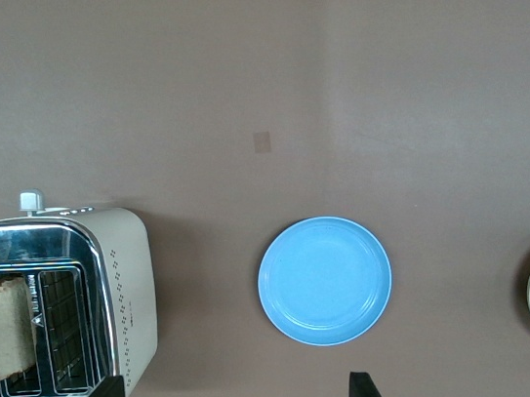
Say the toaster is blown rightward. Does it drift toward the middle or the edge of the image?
the middle
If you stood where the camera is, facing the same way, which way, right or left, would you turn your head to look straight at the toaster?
left
